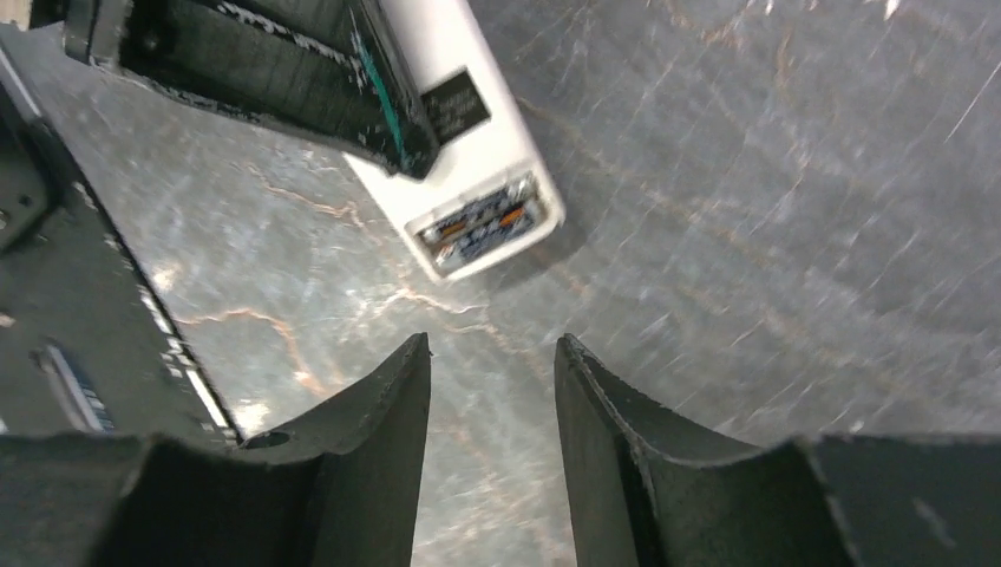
**Do you know how wide the small dark label is? No need to be exact.**
16 millimetres

**how far is the tiny silvery battery located at (481, 209) from the small dark label located at (453, 100) in real life
No need to be exact.**
40 millimetres

**depth check: the tiny silvery battery located at (481, 209) vs the small dark label, which is farther**
the tiny silvery battery

